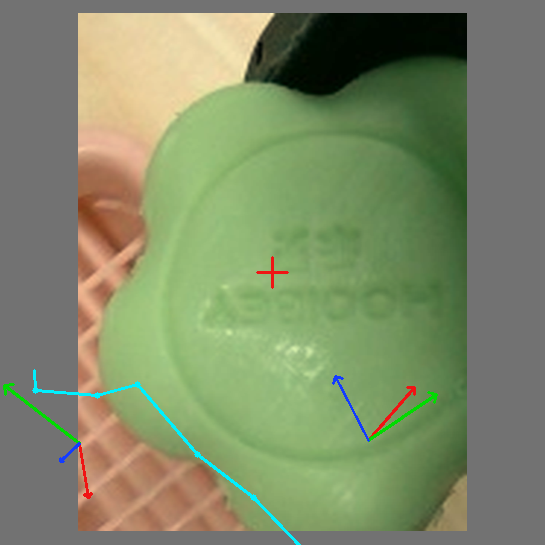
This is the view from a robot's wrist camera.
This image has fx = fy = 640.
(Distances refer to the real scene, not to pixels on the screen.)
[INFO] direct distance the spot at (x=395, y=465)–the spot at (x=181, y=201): 4 centimeters
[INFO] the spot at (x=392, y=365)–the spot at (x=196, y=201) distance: 3 centimeters
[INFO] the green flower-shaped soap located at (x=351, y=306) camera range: 7 centimeters
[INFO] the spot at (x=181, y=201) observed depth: 8 centimeters
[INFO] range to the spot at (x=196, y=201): 8 centimeters
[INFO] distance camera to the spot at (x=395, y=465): 7 centimeters
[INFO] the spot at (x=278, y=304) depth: 7 centimeters
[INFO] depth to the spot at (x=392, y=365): 7 centimeters
